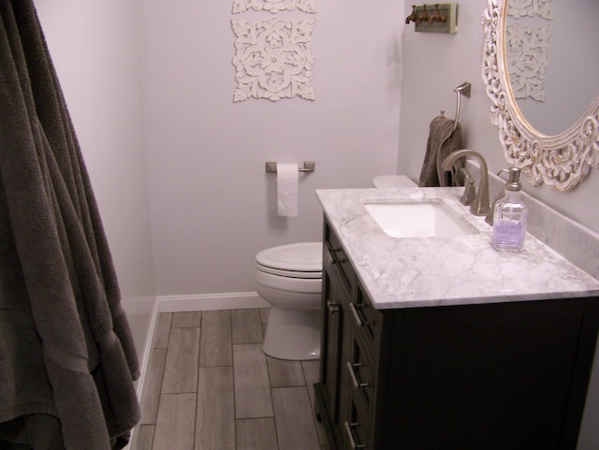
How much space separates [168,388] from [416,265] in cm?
144

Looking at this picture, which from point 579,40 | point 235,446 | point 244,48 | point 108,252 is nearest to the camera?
point 108,252

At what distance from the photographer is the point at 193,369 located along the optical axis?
2707mm

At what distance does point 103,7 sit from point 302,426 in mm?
1575

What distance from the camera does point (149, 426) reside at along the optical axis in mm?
2334

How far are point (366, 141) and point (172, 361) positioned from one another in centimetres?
134

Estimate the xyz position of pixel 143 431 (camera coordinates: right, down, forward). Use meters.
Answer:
(-0.56, 0.74, 2.30)

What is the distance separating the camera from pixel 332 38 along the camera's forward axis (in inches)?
114

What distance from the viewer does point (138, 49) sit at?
2760 mm

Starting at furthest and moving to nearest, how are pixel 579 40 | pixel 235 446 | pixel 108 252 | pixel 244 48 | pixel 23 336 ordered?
pixel 244 48
pixel 235 446
pixel 579 40
pixel 108 252
pixel 23 336

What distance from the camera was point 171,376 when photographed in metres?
2.65

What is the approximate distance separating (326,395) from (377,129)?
137 centimetres

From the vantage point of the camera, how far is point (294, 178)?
117 inches

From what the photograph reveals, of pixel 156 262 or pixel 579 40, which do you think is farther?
pixel 156 262

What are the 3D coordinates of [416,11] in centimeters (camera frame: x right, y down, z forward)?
(46, -84, 255)

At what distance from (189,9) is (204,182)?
0.77m

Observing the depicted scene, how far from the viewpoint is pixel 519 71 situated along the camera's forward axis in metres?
1.80

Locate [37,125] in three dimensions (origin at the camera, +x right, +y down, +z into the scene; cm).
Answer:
(-41, -16, 102)

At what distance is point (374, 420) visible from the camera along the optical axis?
1.41 meters

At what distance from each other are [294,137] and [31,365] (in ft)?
6.90

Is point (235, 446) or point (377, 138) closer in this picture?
point (235, 446)

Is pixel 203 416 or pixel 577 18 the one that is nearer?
pixel 577 18

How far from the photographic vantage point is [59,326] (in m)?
1.03
